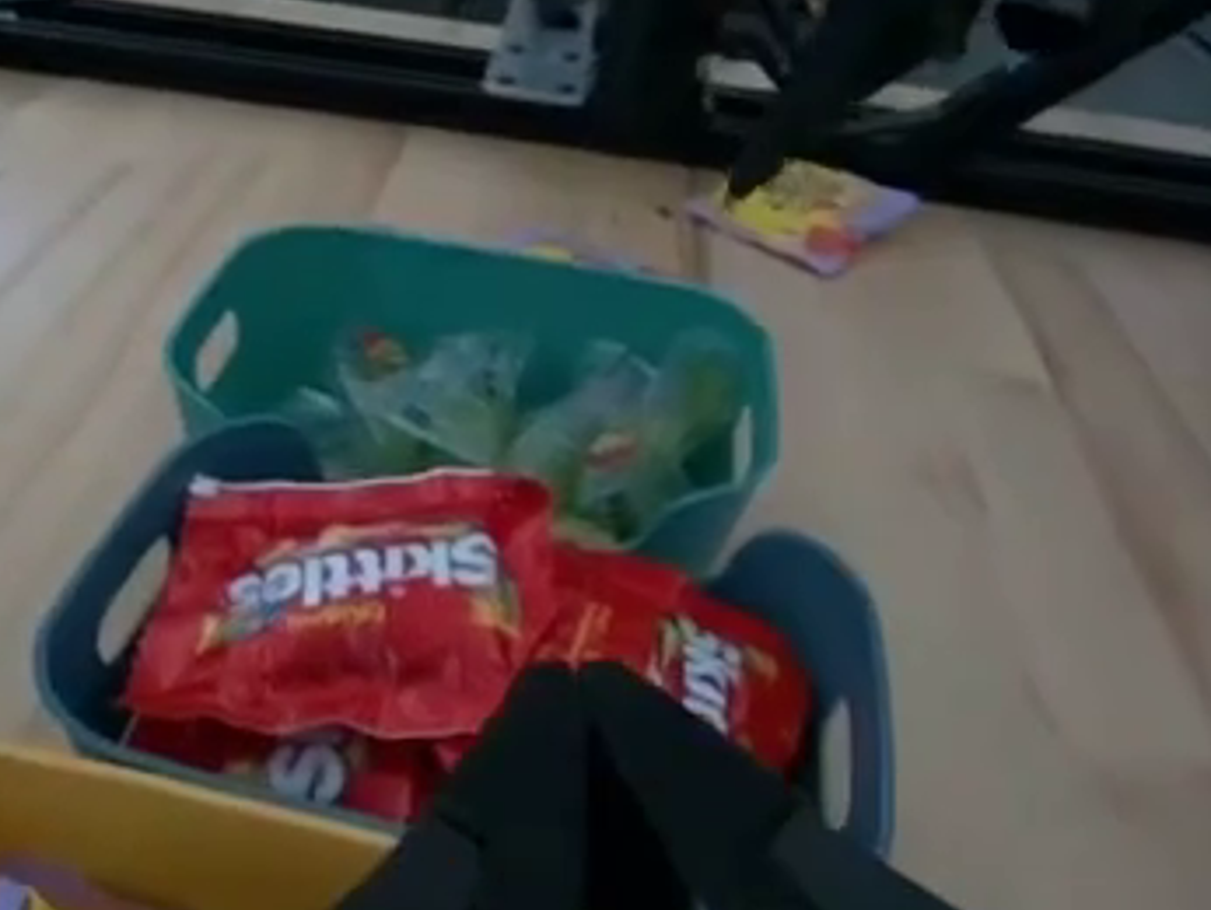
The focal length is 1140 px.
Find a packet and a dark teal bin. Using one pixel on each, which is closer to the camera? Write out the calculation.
Packet: pixel (351, 614), depth ≈ 21.7 cm
Dark teal bin: pixel (313, 281), depth ≈ 34.3 cm
Comparison: 21.7 < 34.3
Closer: packet
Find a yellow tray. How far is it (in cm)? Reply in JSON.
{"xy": [218, 855], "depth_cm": 18.3}
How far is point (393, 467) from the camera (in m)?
0.297
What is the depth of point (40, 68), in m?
0.582
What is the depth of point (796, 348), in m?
0.435
